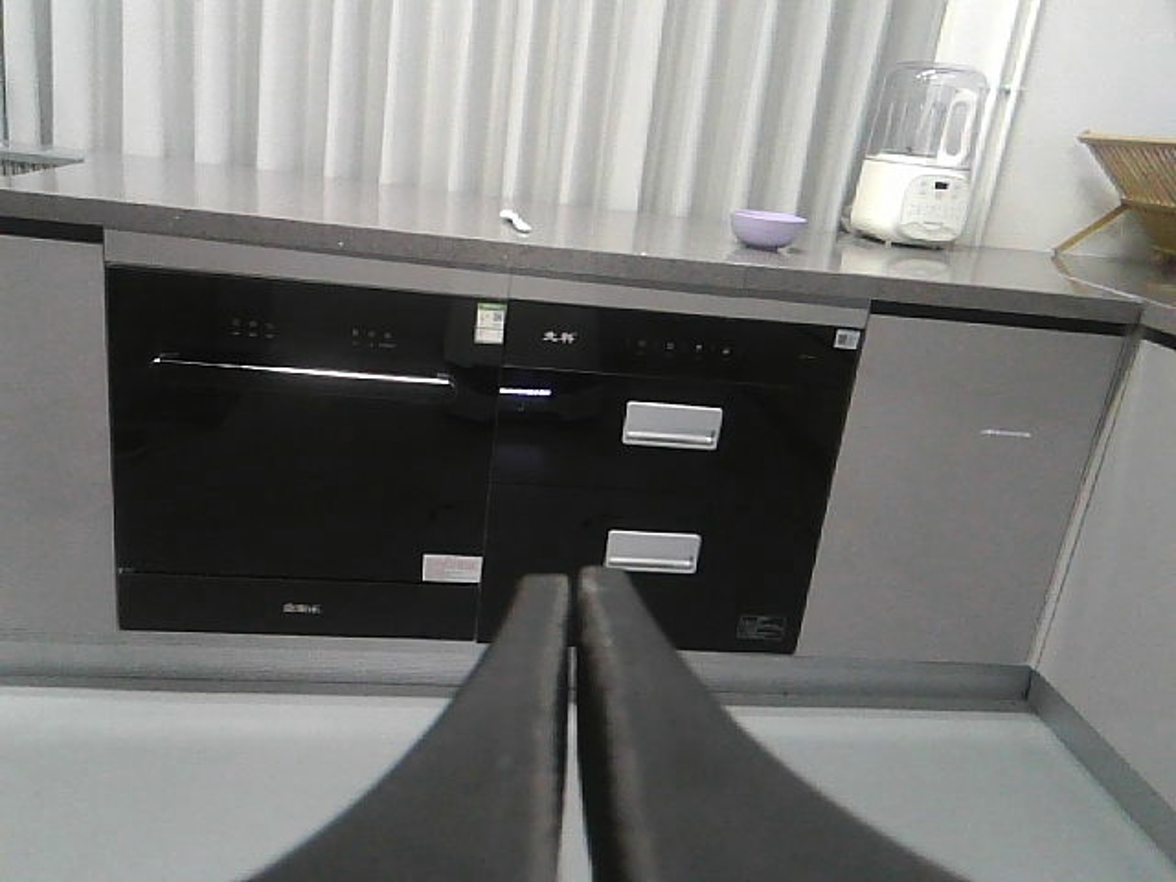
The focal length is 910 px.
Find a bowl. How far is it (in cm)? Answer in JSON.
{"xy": [757, 228], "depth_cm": 155.1}
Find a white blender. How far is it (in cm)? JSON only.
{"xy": [912, 193], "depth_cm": 182.1}
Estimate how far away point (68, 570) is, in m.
1.454
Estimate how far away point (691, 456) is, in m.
1.518
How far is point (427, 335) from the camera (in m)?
1.398
